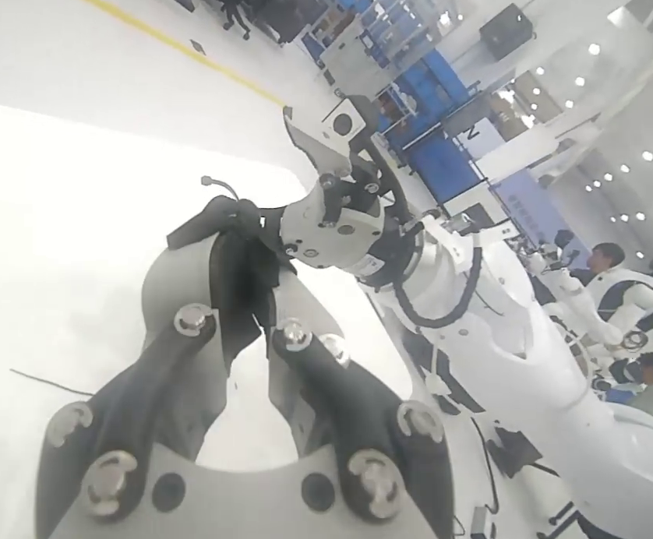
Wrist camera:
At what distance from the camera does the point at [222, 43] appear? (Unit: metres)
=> around 2.683 m
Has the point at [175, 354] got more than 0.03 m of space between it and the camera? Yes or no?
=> yes
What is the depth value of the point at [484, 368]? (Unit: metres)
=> around 0.328 m
